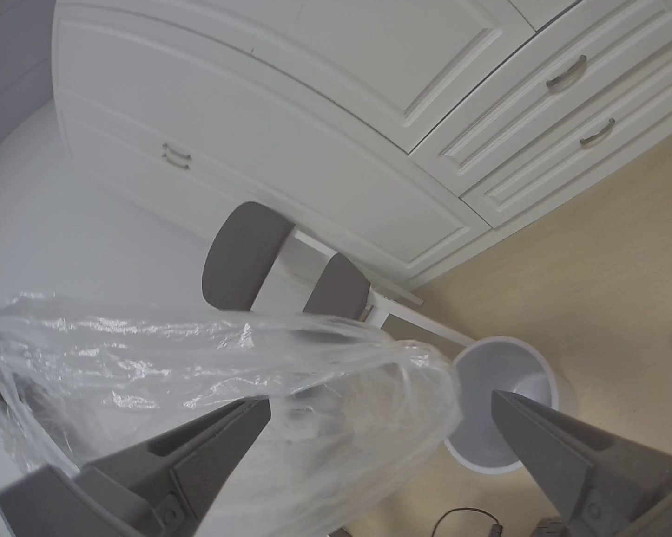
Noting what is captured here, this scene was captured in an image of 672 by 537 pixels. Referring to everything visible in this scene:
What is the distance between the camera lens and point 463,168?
0.520m

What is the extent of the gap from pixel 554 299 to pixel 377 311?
459 millimetres

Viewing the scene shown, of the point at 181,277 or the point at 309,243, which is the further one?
the point at 181,277

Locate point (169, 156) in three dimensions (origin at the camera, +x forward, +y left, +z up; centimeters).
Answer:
(69.5, 56.4, 36.9)

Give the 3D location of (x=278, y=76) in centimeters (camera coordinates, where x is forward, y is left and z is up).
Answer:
(46.2, 14.5, 43.0)

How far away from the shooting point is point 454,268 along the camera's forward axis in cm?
85.2

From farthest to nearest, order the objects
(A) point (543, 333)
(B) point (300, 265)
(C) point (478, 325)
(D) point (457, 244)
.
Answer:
1. (B) point (300, 265)
2. (D) point (457, 244)
3. (C) point (478, 325)
4. (A) point (543, 333)

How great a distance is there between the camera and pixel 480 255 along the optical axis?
0.754 metres

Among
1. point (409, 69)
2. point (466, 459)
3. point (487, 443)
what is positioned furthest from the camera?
point (409, 69)

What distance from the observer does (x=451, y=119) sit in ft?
1.444

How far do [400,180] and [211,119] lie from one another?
551 mm

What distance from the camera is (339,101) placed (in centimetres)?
48.5

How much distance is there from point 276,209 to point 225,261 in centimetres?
24.1

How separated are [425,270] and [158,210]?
1.172m

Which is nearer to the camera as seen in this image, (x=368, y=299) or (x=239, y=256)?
(x=368, y=299)

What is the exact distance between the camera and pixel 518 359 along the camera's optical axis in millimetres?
357

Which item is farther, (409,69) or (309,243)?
(309,243)

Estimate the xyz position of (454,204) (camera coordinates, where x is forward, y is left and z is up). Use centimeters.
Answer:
(62.4, -33.5, 18.8)

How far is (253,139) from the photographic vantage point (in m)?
0.607

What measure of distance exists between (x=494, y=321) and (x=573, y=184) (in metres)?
0.461

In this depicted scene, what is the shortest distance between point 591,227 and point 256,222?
3.174 ft

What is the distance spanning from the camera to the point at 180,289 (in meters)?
1.033

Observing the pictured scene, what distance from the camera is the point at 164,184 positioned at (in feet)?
2.651
